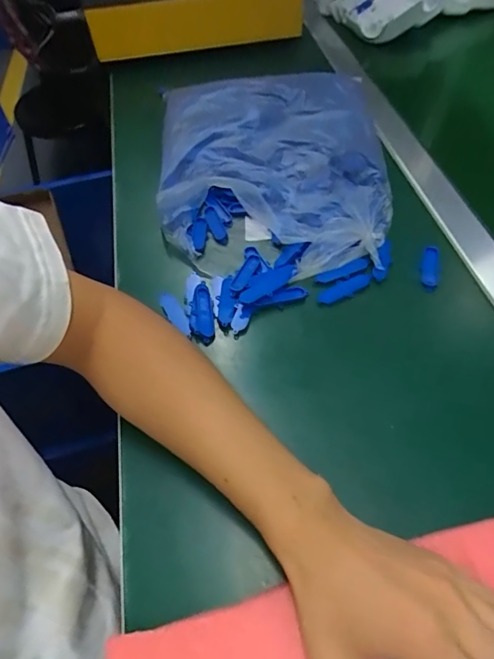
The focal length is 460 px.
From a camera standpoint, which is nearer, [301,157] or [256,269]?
[256,269]

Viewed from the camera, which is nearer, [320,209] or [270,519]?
[270,519]

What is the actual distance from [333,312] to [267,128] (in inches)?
10.65

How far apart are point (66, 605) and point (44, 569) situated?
0.121 ft

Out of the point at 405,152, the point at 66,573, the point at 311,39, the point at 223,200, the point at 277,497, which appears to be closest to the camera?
the point at 277,497

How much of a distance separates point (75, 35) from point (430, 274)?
757 mm

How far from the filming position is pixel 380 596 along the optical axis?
0.229 meters

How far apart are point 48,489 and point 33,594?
7.8cm

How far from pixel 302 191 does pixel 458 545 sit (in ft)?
1.182

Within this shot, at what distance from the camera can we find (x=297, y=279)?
43.8 cm

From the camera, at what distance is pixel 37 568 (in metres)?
0.327

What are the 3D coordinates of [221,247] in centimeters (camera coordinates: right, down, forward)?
(-2.7, -8.7, 48.2)

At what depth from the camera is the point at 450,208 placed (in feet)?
1.838

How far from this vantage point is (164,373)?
1.009ft

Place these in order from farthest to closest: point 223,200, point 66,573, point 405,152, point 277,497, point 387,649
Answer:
point 405,152
point 223,200
point 66,573
point 277,497
point 387,649

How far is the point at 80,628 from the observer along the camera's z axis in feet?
1.152

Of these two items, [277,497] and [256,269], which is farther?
[256,269]

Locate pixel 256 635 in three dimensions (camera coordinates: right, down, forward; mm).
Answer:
(6, 182, 270)

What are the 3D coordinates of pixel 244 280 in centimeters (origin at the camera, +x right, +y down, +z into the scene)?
(-0.3, -4.7, 44.3)

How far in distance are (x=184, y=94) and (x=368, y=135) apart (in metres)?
0.265

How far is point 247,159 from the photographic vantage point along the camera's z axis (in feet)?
1.691

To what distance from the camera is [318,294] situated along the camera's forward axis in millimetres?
429

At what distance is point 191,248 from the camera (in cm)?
46.2
